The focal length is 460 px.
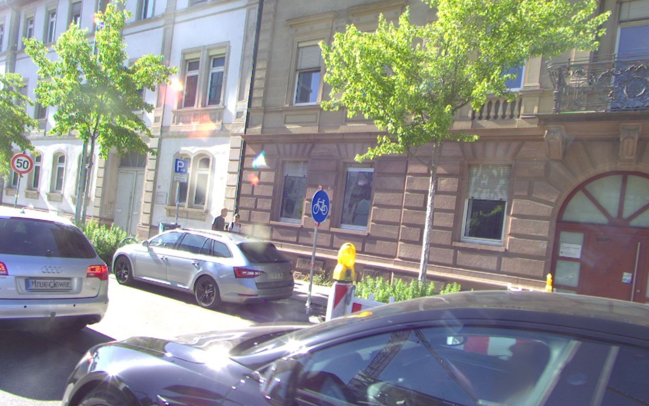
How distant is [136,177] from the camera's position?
19.9 m

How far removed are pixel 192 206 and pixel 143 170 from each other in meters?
3.89

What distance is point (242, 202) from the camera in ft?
51.1

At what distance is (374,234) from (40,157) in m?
19.6

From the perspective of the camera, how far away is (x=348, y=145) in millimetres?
13627

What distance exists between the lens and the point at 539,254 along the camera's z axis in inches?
413

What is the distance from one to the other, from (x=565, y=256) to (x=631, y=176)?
2.14m

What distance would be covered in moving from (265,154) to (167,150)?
522 centimetres

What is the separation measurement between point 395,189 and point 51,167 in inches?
745

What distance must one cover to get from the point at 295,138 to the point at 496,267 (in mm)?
7042

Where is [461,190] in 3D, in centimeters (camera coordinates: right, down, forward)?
(340, -28, 1169)

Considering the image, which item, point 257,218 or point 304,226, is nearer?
point 304,226

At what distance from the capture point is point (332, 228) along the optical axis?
44.6ft

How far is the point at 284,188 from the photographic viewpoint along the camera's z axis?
15.1 metres

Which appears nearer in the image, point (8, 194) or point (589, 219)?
point (589, 219)

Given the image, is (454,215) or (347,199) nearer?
(454,215)

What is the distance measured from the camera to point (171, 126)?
60.0ft

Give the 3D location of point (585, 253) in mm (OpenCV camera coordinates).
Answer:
(5980, 1130, 10699)

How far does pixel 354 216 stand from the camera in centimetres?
1350

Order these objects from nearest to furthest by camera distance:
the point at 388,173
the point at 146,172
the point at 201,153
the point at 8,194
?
the point at 388,173 → the point at 201,153 → the point at 146,172 → the point at 8,194

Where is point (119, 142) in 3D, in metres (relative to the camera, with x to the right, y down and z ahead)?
(-6.18, -1.73, 13.80)

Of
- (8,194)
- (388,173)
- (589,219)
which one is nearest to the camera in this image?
(589,219)

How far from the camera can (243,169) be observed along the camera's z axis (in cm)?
1585
